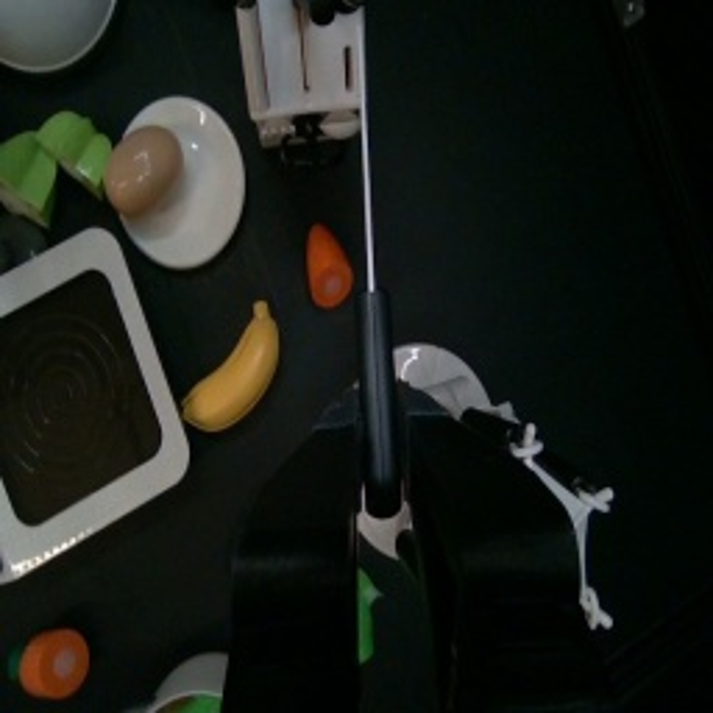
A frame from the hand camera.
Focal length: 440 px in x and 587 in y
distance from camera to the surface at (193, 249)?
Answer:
roughly 13.2 inches
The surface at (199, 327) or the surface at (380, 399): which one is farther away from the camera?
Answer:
the surface at (199, 327)
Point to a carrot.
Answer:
(332, 268)
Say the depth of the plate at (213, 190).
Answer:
roughly 13.4 inches
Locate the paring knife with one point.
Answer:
(371, 391)
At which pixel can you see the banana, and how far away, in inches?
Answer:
(232, 371), 12.8 inches
